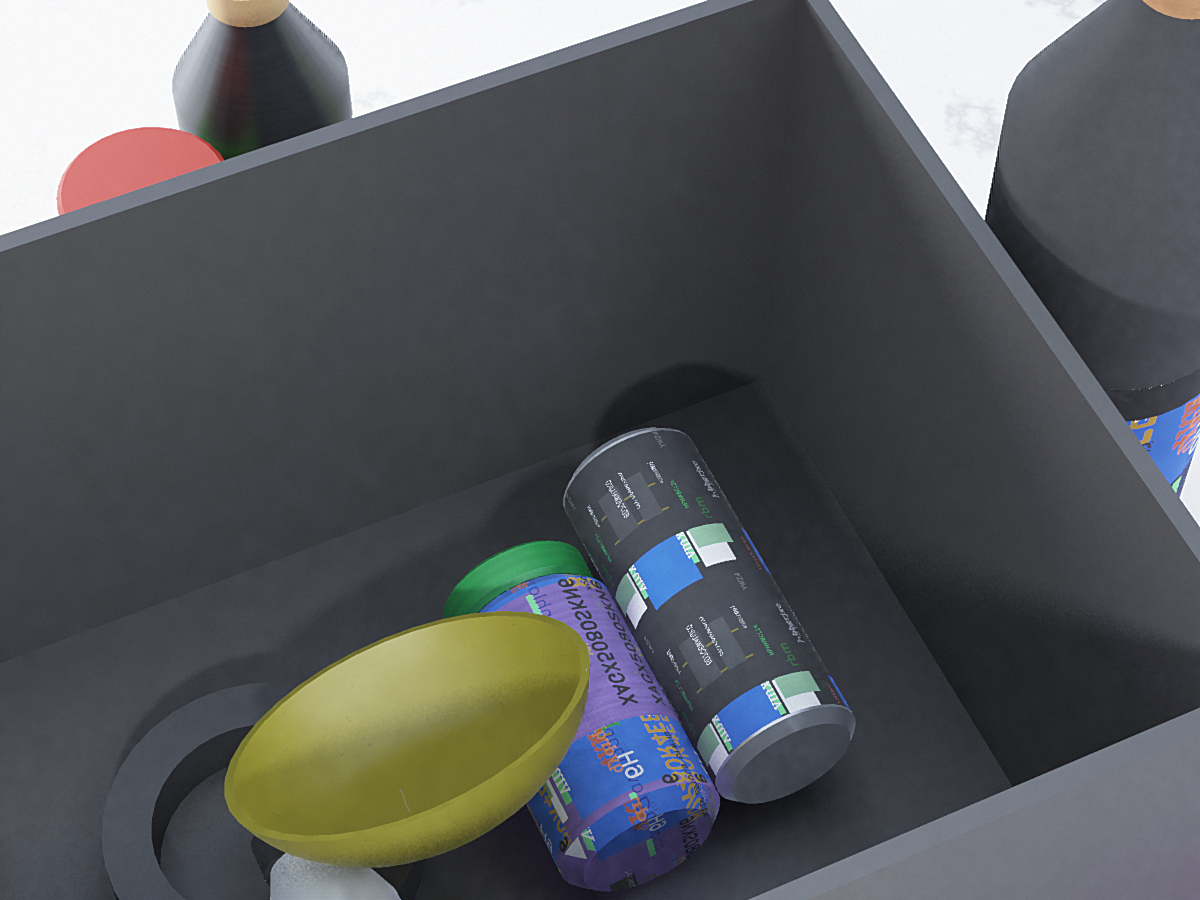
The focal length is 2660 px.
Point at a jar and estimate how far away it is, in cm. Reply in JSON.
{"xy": [624, 740], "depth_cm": 89.2}
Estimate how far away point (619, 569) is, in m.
0.934
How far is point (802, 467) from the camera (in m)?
1.029
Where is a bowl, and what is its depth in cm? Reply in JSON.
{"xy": [413, 741], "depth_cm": 90.1}
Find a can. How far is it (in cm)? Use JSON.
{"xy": [708, 616], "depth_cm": 90.8}
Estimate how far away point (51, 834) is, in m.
0.938
